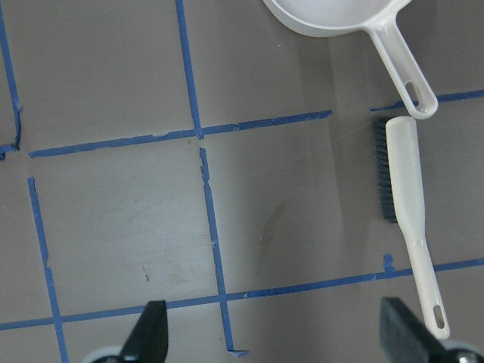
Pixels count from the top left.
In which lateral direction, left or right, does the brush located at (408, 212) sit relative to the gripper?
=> right
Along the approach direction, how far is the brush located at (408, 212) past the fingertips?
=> 11.1 in
